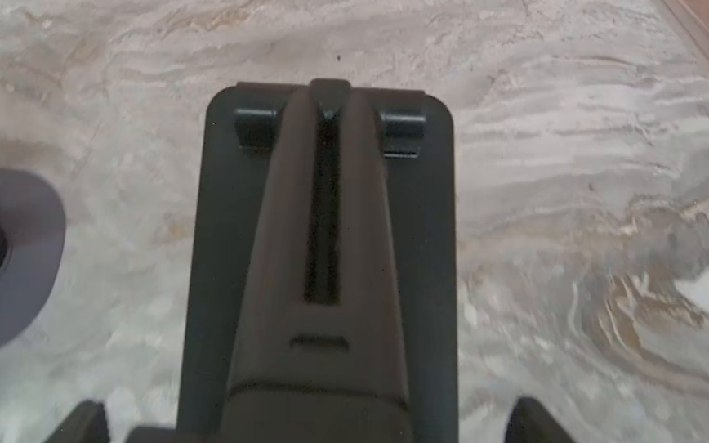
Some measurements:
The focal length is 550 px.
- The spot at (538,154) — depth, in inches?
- Looks like 11.1 in.
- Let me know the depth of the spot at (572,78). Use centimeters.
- Depth: 29.6 cm.
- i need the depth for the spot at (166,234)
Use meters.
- The spot at (166,234) sits about 0.260 m away.
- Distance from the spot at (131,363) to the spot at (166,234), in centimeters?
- Close to 5.4 cm.
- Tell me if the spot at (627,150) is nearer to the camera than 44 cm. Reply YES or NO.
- YES
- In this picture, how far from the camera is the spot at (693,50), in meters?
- Around 0.303 m.
